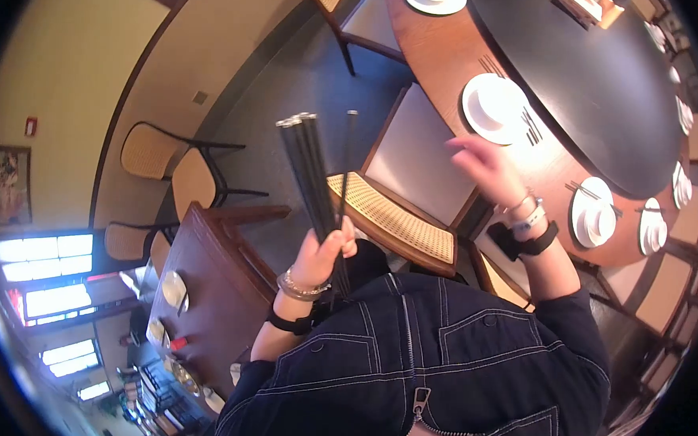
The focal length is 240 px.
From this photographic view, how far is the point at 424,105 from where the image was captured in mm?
858

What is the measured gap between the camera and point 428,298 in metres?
0.287

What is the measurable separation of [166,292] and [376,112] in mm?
1509

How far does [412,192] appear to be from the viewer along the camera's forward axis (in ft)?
2.972

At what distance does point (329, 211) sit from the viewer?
0.273m

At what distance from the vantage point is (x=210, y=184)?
3.689 feet

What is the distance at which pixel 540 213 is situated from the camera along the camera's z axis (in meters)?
0.240

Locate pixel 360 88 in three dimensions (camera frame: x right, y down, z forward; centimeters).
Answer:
(7.4, -81.9, 139.4)

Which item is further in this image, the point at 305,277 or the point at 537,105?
the point at 537,105

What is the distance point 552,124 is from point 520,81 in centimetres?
14.3

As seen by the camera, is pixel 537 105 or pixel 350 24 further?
pixel 350 24

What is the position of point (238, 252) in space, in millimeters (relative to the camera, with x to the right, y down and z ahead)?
(-415, 135, 845)

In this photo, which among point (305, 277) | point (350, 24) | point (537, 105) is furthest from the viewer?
point (350, 24)

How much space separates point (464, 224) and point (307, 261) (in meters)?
0.831

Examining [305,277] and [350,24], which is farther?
[350,24]

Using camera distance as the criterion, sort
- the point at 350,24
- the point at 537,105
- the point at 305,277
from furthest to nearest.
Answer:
the point at 350,24 > the point at 537,105 > the point at 305,277

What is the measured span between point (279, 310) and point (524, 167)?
2.007 feet

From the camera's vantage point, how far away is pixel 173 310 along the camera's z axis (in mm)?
873

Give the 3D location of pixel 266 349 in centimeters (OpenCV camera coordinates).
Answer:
(-12.5, 20.6, 32.3)

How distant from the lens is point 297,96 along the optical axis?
160.2 cm

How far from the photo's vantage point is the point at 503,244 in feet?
1.047

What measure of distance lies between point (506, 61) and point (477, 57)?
0.085 meters

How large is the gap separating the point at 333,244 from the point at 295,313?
13.1 centimetres
